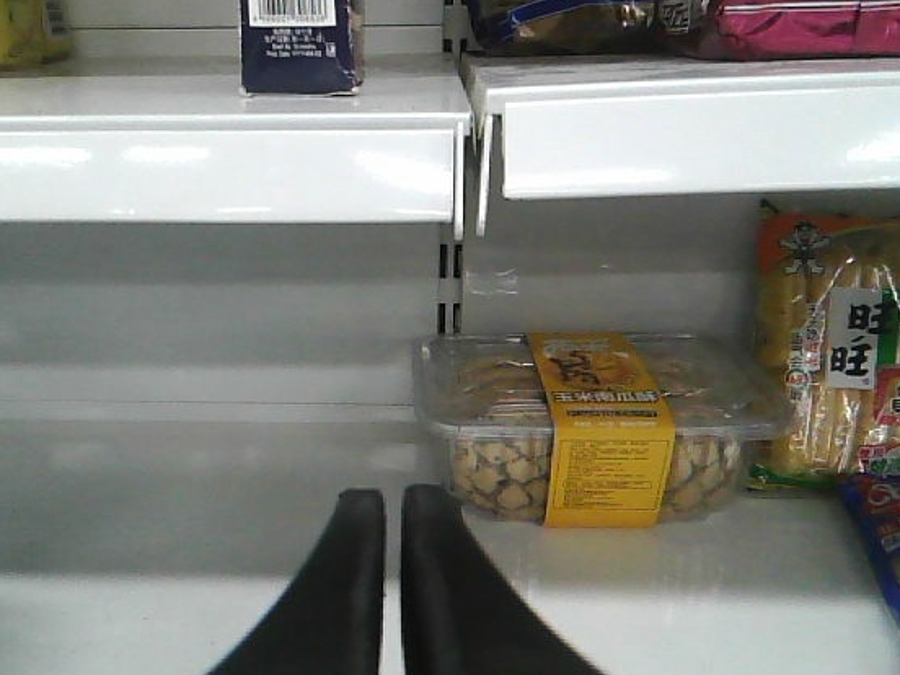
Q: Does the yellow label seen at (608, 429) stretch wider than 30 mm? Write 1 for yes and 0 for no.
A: 1
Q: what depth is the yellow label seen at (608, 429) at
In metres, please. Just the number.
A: 0.493
